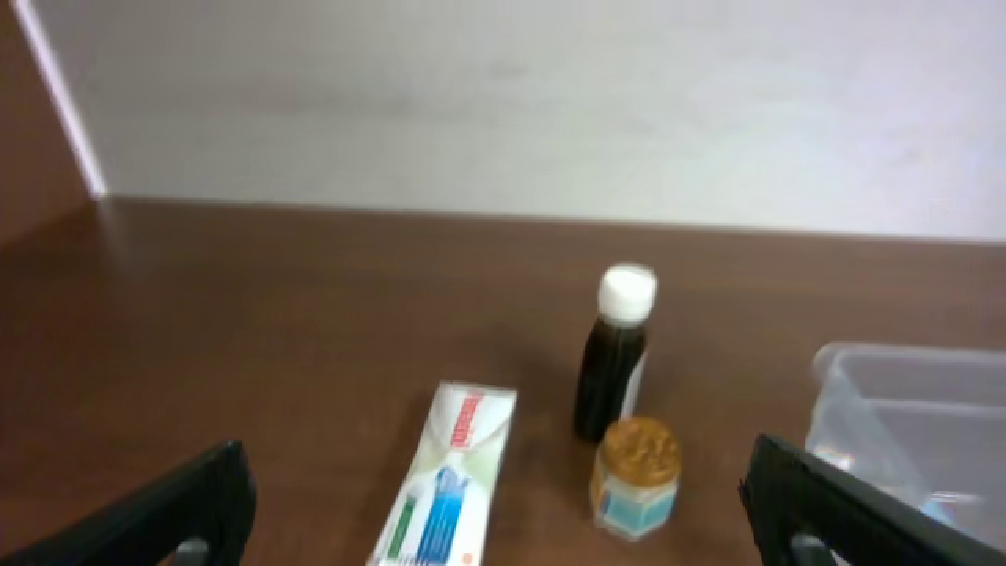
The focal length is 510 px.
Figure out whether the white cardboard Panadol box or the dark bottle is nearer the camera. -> Pretty sure it's the white cardboard Panadol box.
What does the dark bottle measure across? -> I'd put it at 3.5 cm.
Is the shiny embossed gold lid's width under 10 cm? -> yes
